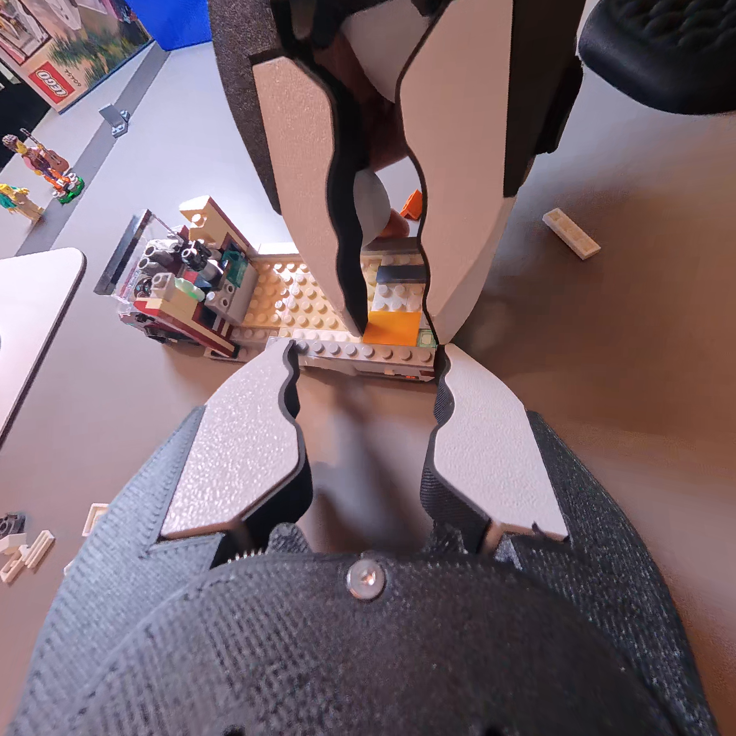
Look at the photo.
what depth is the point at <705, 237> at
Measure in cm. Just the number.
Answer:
14.1
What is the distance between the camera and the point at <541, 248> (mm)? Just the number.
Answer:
160
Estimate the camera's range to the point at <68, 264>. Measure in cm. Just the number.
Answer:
26.2
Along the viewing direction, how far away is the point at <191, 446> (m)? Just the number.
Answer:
0.078
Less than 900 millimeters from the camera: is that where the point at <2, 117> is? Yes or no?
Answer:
No
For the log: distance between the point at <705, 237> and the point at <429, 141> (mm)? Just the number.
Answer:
149
